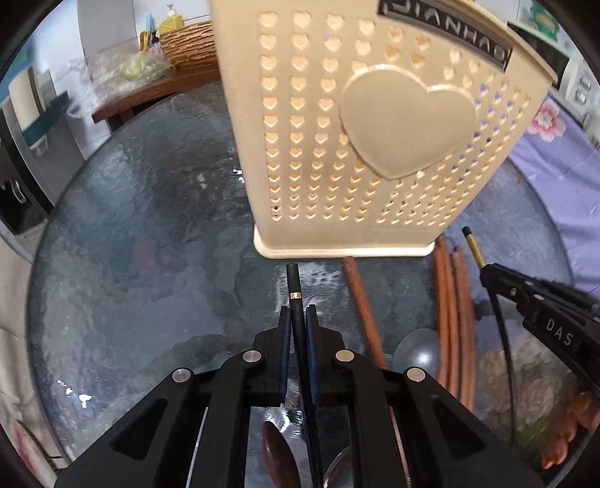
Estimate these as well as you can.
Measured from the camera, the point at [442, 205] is 11.0 centimetres away.
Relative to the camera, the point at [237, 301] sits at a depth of 13.5 centimetres.
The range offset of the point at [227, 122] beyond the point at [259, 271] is 9.9 centimetres.
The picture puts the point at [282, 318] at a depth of 10.4 centimetres.
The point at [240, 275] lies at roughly 14.4 centimetres from the camera.
